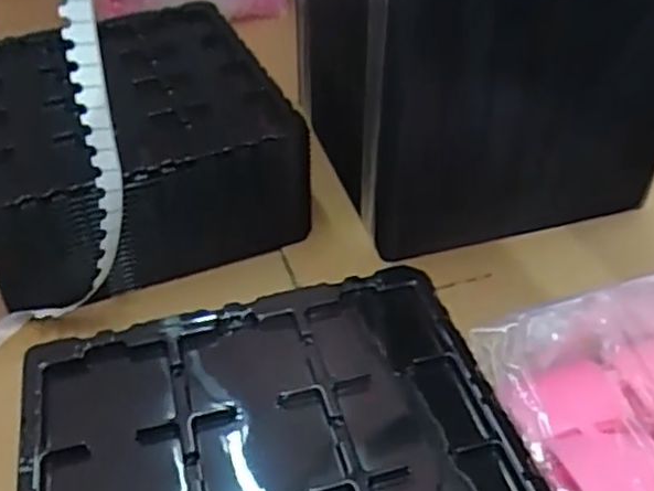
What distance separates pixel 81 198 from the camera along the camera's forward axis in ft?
2.217

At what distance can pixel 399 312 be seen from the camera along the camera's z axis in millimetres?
621

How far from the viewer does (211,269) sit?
2.601 ft

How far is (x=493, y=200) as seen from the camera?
1013mm

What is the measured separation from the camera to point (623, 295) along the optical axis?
0.600m

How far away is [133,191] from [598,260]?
0.522 meters

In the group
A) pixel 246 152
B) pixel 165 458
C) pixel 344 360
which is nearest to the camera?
pixel 165 458

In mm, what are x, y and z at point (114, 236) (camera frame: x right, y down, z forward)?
(-202, -8, 691)

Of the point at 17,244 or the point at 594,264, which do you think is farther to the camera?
the point at 594,264

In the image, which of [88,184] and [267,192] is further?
[267,192]

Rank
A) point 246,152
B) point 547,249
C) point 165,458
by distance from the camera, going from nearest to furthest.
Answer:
point 165,458, point 246,152, point 547,249

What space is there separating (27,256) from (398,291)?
13.98 inches

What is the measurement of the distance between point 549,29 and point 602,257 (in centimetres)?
28.0

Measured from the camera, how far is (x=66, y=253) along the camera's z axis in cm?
69.2

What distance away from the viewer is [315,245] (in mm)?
817

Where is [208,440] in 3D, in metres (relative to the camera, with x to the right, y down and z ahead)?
(-0.087, 0.143, 0.536)

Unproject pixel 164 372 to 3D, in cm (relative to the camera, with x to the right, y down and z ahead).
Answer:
(-13.1, 10.2, 58.8)

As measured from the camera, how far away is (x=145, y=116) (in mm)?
737

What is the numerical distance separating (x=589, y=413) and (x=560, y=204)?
50.0 cm

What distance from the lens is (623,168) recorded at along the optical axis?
3.190 feet

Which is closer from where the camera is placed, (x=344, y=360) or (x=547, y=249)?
(x=344, y=360)

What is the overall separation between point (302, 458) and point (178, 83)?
0.423m

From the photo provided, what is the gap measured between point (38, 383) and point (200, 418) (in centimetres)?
13.1
